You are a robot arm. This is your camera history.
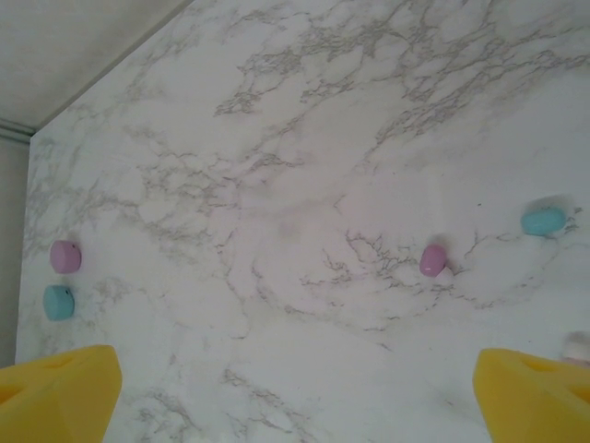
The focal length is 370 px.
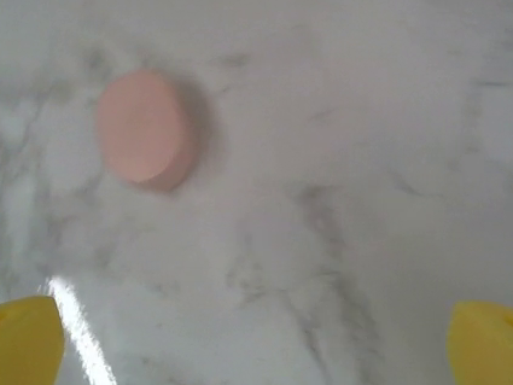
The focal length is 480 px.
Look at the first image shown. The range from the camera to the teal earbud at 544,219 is two hundred one millimetres.
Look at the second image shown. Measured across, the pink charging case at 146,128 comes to forty-eight millimetres.
